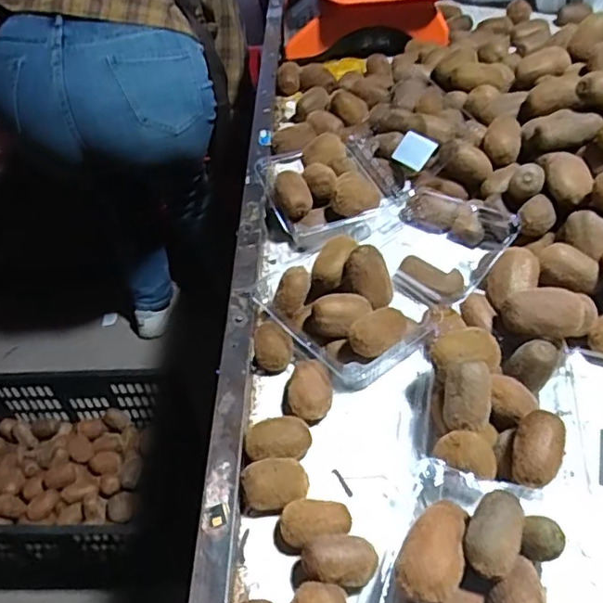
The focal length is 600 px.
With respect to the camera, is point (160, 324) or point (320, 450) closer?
point (320, 450)

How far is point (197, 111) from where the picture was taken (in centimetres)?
106.0

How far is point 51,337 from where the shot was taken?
5.689 feet

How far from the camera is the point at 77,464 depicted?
1.241 metres

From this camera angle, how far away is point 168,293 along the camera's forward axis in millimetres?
1631

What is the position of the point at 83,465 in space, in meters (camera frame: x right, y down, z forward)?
(-0.454, 0.340, 1.241)

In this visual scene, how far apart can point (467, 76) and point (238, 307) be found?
0.459 m

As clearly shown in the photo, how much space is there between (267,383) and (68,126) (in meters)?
0.693

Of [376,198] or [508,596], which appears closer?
[508,596]

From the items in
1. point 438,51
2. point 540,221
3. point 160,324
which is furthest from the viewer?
point 160,324

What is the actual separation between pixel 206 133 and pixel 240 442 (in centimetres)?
76.4

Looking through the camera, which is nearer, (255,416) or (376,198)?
(255,416)

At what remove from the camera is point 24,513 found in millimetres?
1177

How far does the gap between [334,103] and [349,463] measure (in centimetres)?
56.0

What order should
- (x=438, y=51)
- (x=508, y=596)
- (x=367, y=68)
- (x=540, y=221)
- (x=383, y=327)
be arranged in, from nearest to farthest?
1. (x=508, y=596)
2. (x=383, y=327)
3. (x=540, y=221)
4. (x=438, y=51)
5. (x=367, y=68)

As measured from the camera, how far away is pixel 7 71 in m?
0.998

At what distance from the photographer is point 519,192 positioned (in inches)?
26.02

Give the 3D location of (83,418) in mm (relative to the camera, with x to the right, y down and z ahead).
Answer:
(-483, 261, 1327)

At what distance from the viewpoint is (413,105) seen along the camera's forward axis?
0.838 m

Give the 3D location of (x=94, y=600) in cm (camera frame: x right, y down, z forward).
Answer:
(-42.0, 60.7, 121.1)

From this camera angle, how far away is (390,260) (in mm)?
741

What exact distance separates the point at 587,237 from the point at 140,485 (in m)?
0.968

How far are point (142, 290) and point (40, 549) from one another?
0.687m
